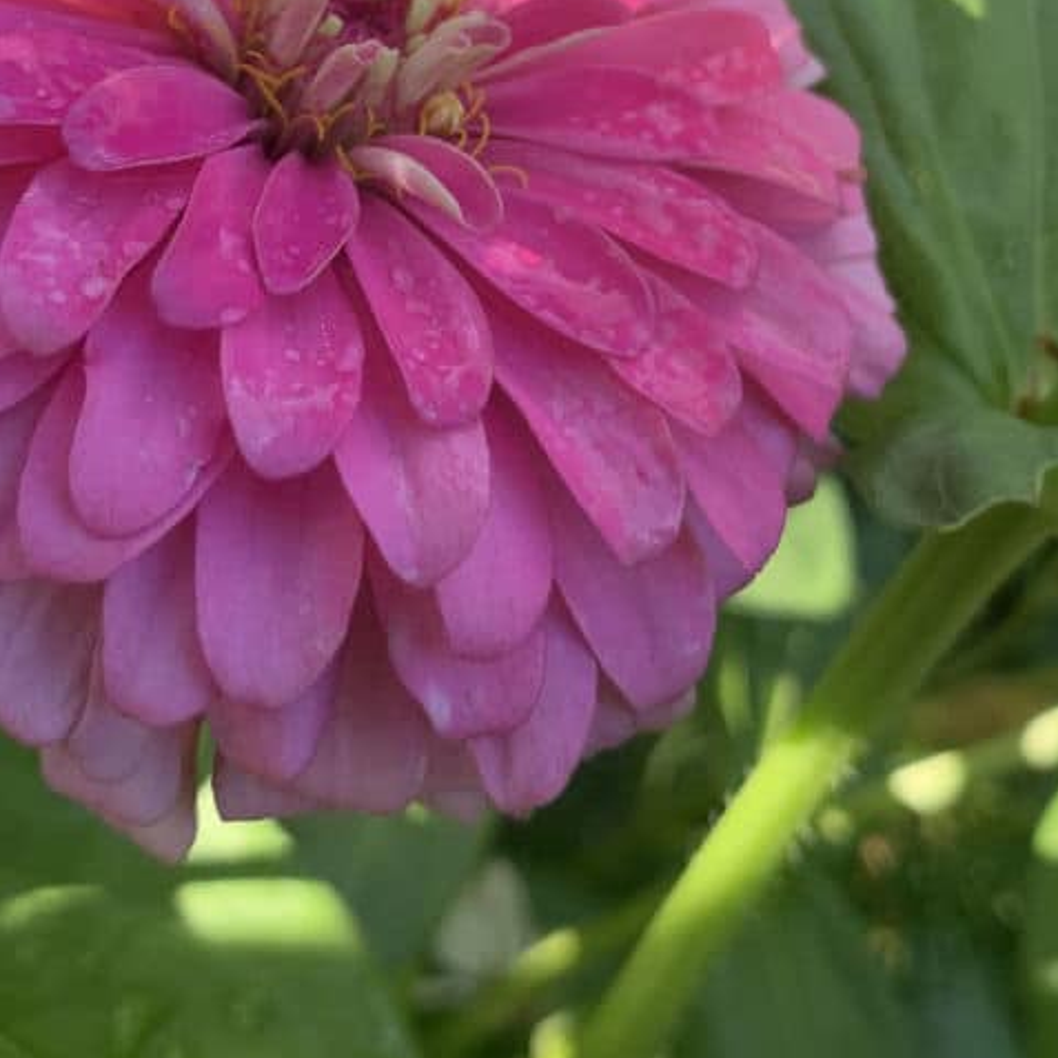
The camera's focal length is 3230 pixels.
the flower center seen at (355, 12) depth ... 8.8 inches.
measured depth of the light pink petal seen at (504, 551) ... 7.6 inches.
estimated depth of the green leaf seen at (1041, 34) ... 10.2 inches.
